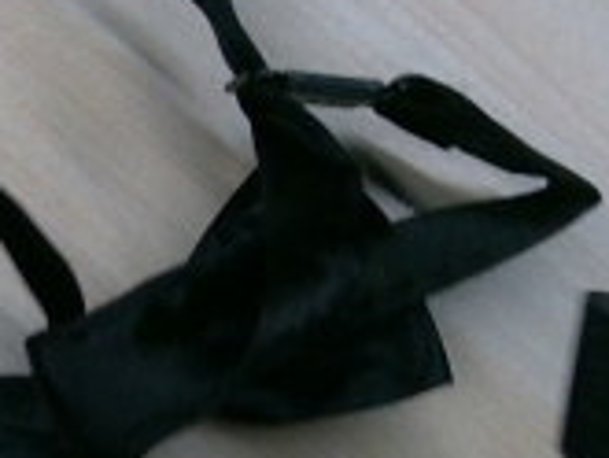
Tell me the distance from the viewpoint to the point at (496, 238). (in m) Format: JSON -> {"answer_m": 0.142}
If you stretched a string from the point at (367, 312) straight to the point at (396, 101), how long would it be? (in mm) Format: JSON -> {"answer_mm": 43}
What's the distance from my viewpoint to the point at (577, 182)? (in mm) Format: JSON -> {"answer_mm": 154}
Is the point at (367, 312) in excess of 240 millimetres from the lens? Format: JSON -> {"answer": false}
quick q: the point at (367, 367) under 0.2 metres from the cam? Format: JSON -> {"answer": true}
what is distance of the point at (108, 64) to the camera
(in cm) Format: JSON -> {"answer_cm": 14.6}
